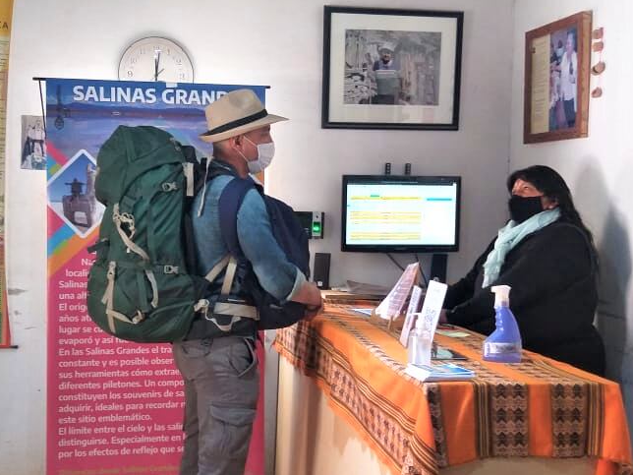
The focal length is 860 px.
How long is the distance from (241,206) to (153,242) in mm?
263

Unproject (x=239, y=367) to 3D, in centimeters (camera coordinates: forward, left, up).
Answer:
(250, 23, -38)

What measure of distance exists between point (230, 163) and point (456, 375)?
103cm

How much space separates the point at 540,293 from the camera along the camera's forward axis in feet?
8.87

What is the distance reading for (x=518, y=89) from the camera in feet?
12.4

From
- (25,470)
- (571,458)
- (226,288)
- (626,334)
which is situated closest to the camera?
(571,458)

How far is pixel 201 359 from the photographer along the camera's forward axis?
2481 millimetres

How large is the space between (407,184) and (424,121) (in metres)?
0.31

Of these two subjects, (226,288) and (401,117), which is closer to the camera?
(226,288)

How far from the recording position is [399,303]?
8.04 ft

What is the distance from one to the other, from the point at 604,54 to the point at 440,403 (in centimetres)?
181

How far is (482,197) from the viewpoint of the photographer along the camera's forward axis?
3845 mm

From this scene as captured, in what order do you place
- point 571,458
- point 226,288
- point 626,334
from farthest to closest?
point 626,334
point 226,288
point 571,458

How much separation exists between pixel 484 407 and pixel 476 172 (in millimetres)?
2114

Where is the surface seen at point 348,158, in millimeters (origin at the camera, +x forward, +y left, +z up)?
(3718, -138, 340)

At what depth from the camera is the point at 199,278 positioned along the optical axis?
94.5 inches

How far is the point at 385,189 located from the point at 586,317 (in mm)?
1129

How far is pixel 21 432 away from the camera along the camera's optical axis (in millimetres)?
3489

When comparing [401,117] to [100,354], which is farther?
[401,117]

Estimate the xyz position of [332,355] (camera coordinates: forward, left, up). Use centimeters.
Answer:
(253, -5, -35)

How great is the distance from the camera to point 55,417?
308 cm

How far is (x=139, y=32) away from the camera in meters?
3.51

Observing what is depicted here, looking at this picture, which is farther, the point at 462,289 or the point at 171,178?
the point at 462,289
